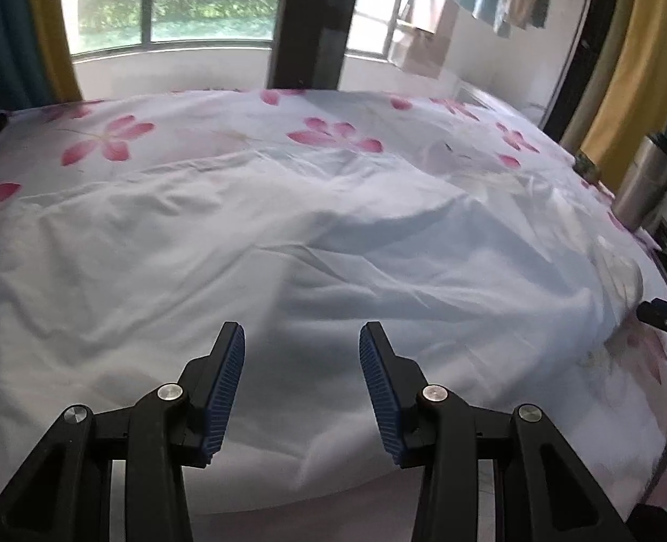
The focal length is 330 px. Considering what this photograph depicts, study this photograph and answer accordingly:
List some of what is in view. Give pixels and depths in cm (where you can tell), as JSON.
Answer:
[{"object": "pink-flowered sheet", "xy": [108, 139], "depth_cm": 25.4}, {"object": "steel flask", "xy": [645, 187]}]

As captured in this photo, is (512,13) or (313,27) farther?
(512,13)

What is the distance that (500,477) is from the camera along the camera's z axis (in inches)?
2.56

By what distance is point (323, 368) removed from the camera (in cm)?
15.5

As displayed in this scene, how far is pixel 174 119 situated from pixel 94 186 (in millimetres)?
142

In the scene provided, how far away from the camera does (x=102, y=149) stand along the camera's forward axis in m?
0.242

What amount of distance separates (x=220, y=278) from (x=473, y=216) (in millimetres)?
203

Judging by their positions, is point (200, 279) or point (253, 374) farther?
point (200, 279)

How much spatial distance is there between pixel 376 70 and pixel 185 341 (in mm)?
2122

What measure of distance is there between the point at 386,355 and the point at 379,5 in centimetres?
227.8

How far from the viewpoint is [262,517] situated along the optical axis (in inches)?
4.16

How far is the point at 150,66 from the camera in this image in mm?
1287

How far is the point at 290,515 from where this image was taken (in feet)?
0.356

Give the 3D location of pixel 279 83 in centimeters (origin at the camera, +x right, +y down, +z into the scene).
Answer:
(-7.9, -29.0, 45.0)

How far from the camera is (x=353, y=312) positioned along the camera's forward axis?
0.179 meters

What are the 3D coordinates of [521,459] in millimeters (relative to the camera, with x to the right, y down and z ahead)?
(44, 44, 58)

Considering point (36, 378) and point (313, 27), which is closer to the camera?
point (36, 378)

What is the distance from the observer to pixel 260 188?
24.3 cm
